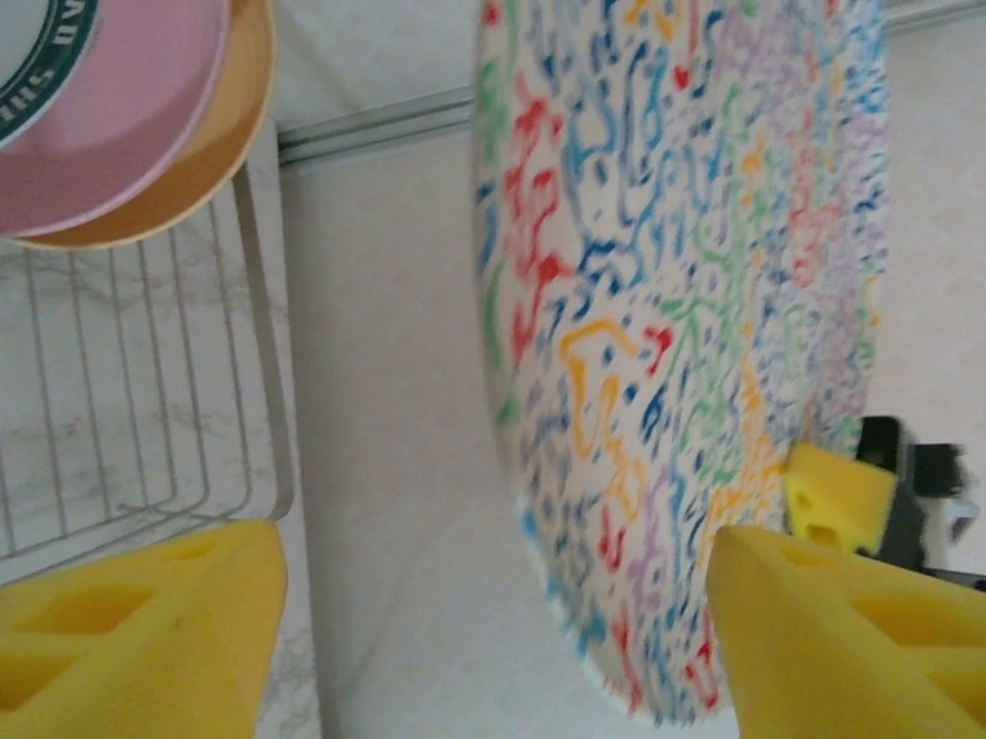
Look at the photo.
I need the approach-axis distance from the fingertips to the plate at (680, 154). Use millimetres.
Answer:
about 63 mm
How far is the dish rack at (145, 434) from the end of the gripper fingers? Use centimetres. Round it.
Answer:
about 43 cm
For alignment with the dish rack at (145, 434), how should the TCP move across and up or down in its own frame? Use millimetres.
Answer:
left 262 mm, then down 189 mm
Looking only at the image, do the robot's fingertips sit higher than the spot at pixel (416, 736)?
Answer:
yes
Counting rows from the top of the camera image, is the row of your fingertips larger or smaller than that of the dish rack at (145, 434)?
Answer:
larger
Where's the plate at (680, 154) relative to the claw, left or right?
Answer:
right
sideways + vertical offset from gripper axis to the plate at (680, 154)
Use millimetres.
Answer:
right 37 mm, then up 50 mm
